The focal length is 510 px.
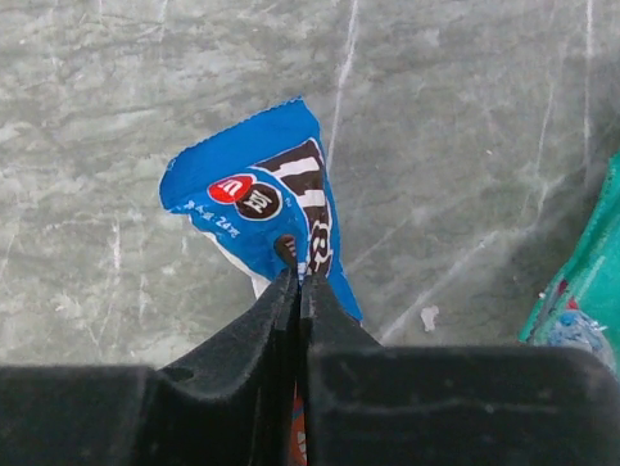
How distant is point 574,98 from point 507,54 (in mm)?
38

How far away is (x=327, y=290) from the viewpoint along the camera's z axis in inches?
4.84

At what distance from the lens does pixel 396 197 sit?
0.685ft

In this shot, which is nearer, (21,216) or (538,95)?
(21,216)

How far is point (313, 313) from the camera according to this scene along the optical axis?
4.15 inches

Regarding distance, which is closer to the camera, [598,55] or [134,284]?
[134,284]

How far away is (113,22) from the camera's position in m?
0.197

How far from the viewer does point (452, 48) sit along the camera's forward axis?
0.220m

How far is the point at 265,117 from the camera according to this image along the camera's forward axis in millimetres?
158

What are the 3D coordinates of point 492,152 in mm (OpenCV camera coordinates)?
(80, -35, 218)

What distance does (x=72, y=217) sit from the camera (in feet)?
0.618

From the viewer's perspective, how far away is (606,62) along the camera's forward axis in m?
0.232

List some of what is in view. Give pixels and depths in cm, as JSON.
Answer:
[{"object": "blue packet", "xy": [274, 179], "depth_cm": 14.8}]

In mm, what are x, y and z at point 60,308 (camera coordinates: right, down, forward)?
(-90, 27, 185)

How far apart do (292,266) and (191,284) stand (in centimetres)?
6.0

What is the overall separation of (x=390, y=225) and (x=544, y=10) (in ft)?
0.421

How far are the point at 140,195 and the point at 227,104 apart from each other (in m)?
0.050
